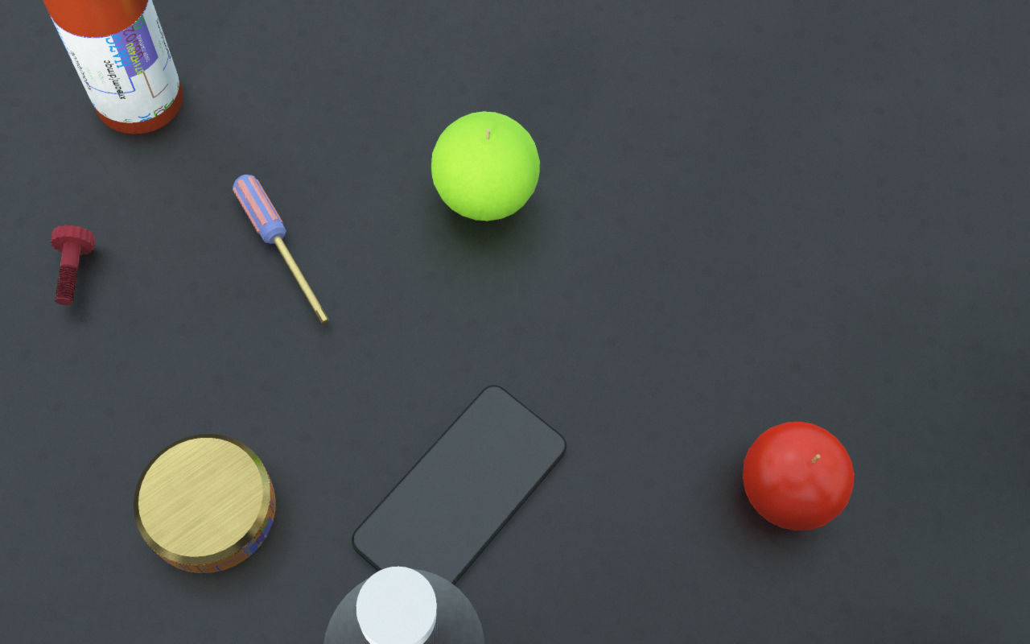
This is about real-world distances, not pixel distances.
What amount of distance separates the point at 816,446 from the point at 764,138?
11.24 inches

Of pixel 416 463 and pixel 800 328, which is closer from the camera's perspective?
pixel 416 463

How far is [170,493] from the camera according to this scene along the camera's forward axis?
0.69 metres

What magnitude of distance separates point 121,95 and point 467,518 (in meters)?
0.40

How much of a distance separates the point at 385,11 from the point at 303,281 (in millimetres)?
260

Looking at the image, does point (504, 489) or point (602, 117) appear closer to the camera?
point (504, 489)

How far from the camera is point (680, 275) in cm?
81.8

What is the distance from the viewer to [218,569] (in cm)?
69.6

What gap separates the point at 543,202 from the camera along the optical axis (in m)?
0.84

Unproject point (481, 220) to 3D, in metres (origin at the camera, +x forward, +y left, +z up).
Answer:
(0.800, 0.024, 0.075)

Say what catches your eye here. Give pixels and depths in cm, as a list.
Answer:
- screwdriver (271, 229): 79.0 cm
- bolt (71, 251): 77.1 cm

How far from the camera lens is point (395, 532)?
71.5 centimetres

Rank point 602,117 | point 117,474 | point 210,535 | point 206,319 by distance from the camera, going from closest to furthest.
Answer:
point 210,535 → point 117,474 → point 206,319 → point 602,117

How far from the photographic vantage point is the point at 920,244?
84.3 centimetres

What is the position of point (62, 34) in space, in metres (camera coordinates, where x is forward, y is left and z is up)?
(0.743, 0.308, 0.196)

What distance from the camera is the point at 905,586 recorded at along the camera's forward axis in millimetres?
731

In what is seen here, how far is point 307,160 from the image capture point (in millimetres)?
837

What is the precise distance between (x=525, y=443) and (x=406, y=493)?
8.8 centimetres
